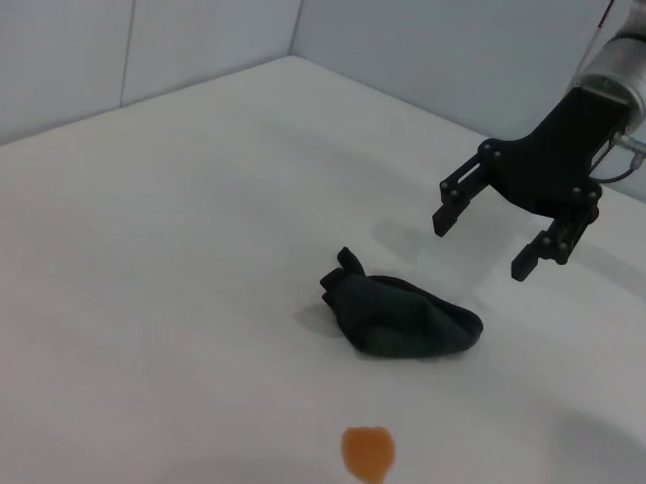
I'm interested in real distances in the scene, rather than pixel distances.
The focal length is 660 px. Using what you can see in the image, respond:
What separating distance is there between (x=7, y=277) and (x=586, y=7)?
74.7 cm

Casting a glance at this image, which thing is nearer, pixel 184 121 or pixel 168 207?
pixel 168 207

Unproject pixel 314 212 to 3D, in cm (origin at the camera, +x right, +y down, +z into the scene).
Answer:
(-0.8, -2.9, 64.0)

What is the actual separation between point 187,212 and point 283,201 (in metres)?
0.10

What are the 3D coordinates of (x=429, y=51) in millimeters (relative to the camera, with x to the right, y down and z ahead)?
(150, -270, 950)

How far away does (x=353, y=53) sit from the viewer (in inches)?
39.07

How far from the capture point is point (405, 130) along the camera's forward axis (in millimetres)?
901

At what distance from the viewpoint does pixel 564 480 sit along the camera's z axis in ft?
1.45

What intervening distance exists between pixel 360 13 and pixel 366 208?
0.41 m

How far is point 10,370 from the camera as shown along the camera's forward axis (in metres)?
0.38

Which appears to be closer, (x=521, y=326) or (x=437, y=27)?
(x=521, y=326)

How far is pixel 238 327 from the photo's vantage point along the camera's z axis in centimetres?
46.9

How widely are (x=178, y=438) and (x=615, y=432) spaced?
32.3 cm

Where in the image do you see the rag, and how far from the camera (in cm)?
(401,318), 49.2 cm

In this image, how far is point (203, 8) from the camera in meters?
0.76

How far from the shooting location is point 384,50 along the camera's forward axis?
973mm

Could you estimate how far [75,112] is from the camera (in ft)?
2.12

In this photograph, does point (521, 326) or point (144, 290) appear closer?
point (144, 290)
